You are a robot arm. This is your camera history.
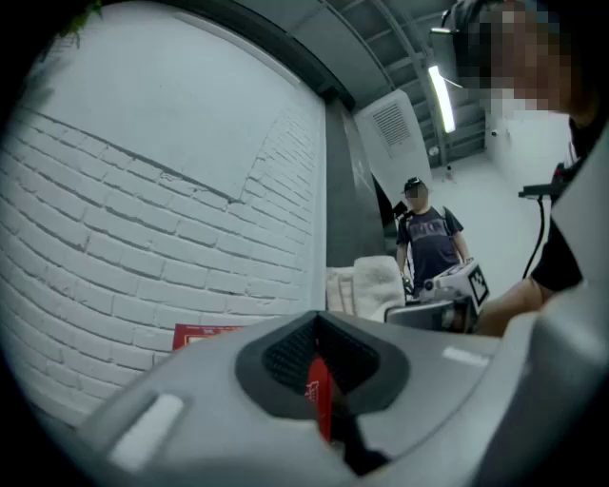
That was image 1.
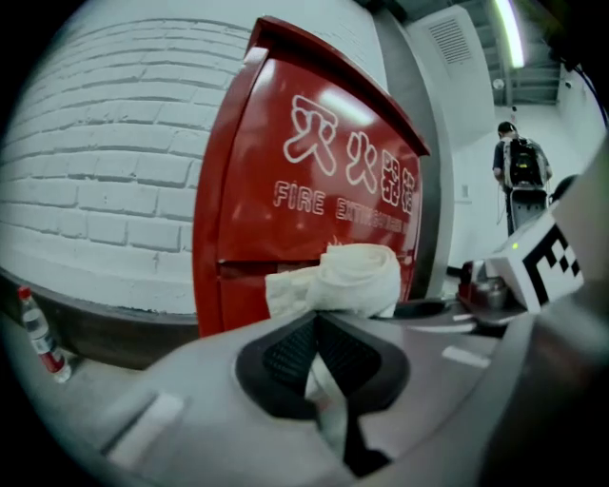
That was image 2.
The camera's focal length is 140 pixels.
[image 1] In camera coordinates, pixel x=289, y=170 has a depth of 71 centimetres.
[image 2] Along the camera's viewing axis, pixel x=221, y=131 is 7 centimetres out.
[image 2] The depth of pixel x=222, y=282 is 8 centimetres.
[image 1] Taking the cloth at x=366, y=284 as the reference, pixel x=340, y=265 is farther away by 48 centimetres.
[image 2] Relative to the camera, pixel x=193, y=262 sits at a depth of 7 centimetres.
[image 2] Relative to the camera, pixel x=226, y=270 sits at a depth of 8 centimetres.
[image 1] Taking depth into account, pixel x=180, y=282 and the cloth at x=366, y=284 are 44 centimetres apart.
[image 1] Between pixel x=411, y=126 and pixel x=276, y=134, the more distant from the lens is pixel x=411, y=126.
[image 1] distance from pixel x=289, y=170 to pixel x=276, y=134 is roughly 25 centimetres
